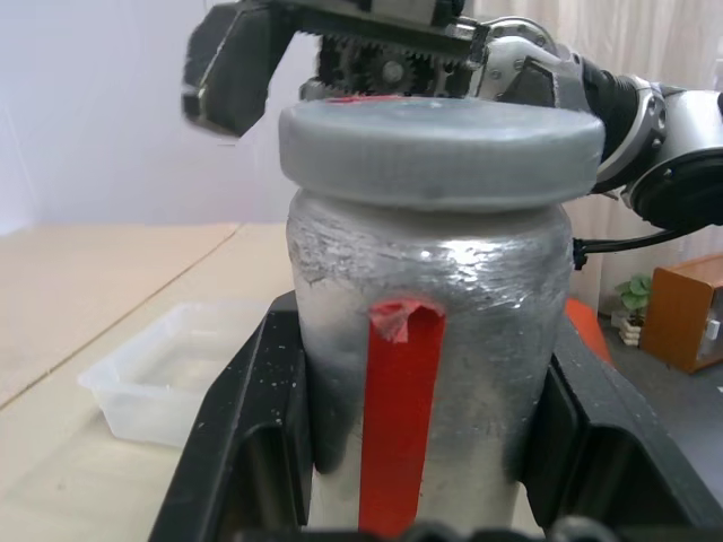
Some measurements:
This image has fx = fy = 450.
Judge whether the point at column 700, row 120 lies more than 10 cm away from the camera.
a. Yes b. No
a. Yes
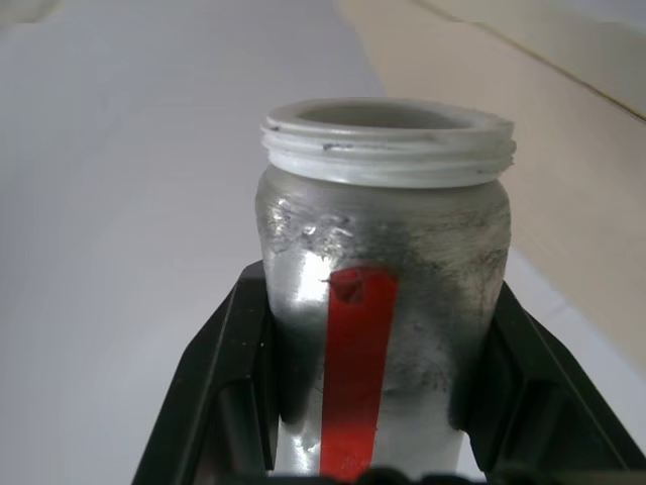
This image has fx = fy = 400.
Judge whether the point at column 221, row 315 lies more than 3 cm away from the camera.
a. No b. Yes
b. Yes
